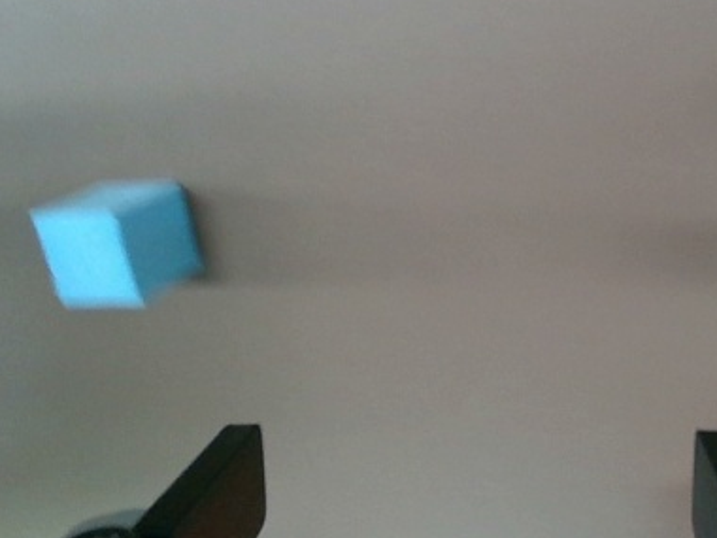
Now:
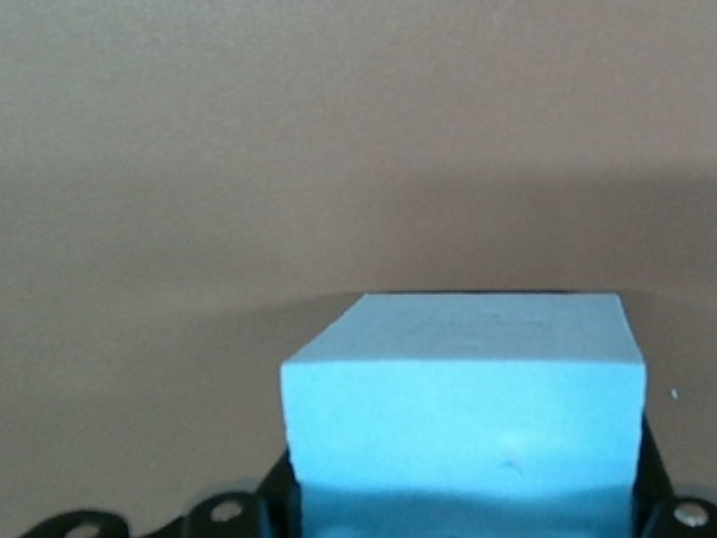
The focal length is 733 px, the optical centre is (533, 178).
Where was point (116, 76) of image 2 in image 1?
[596, 68]
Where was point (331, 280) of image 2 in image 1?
[692, 154]
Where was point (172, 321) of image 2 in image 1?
[621, 174]
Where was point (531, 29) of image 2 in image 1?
out of view
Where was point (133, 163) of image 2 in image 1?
[603, 105]
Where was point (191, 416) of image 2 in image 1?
[629, 216]
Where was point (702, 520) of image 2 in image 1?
on the gripper
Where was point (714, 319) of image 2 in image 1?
out of view
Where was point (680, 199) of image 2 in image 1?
out of view
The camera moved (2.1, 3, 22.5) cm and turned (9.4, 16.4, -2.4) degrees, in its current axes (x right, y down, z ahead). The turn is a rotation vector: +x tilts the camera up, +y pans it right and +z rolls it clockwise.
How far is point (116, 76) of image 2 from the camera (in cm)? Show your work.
Same point in image 1: (596, 68)
Lens distortion: small
Corrected for the turn = (596, 68) rotated by (-9.4, -16.4, 2.4) degrees = (386, 187)
Parallax in x = 386 - 116 = 270 px
Pixels from centre = 386 - 533 = -147 px
Depth = (focal length * move right - pixels from centre * move ahead) / parallax = (733 * 2.1 - (-147) * 22.5) / 270 = (1539.3 - (-3307.5)) / 270 = 4846.8 / 270 = 18.0 cm
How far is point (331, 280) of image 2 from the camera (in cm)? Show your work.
Same point in image 1: (692, 154)
Lens distortion: small
Corrected for the turn = (692, 154) rotated by (-9.4, -16.4, 2.4) degrees = (478, 277)
Parallax in x = 478 - 331 = 147 px
Pixels from centre = 478 - 533 = -55 px
Depth = (focal length * move right - pixels from centre * move ahead) / parallax = (733 * 2.1 - (-55) * 22.5) / 147 = (1539.3 - (-1237.5)) / 147 = 2776.8 / 147 = 18.9 cm
